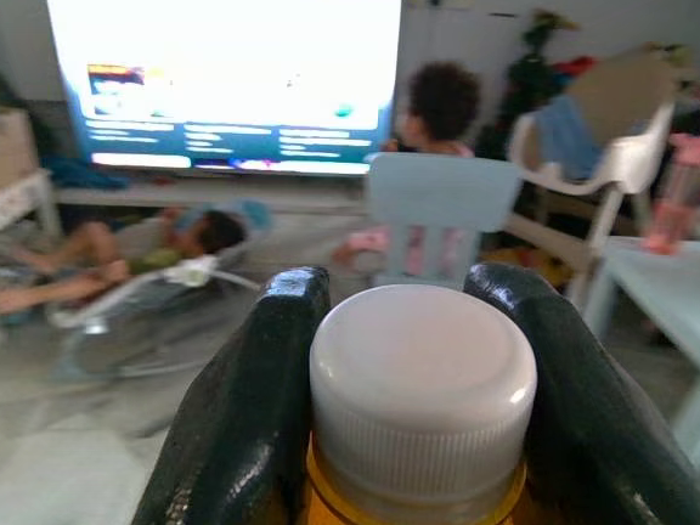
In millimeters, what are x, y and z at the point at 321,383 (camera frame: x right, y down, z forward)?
(-4, 15, 63)

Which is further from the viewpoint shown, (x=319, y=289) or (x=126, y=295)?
(x=126, y=295)

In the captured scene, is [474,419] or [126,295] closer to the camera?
[474,419]

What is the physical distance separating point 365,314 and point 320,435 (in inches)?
0.69

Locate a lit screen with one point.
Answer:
(219, 80)

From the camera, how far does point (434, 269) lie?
4.249 feet

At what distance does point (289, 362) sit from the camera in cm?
6.6

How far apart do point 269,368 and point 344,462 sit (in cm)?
1.5

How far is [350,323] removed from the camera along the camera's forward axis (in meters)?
0.070

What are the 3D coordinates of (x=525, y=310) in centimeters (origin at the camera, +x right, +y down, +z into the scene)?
(2.7, 0.7, 7.4)

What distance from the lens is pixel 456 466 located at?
2.32 inches

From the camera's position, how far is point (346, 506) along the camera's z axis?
0.065 meters

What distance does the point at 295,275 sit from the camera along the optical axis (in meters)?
0.087

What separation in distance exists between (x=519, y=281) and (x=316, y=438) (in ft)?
0.136

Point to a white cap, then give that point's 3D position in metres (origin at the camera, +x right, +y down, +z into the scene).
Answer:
(421,390), at (0.009, 0.015, 0.059)

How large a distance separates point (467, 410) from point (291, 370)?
0.023 m

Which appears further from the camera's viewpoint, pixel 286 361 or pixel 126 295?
pixel 126 295

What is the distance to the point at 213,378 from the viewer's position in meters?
0.065

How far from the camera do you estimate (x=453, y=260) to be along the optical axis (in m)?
1.281
